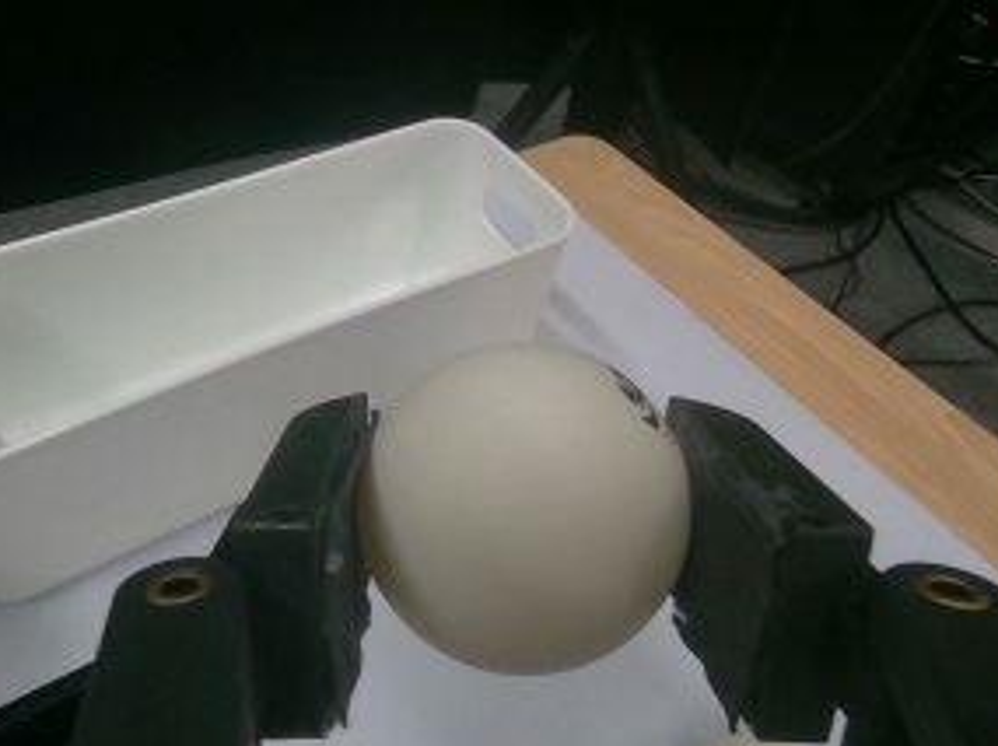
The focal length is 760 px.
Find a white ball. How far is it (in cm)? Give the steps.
Location: (527, 481)
Edge pixels: (362, 507), (688, 507)
Span in the image = 688 - 362 = 326 px
Physical span ≈ 3.7 cm
Distance from the camera = focal length × physical span / span in the image = 760 × 3.7 / 326 = 8.6 cm
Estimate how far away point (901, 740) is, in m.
0.060
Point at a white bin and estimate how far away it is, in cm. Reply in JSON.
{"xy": [176, 390], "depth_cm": 25.2}
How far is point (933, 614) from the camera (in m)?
0.063
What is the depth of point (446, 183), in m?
0.381
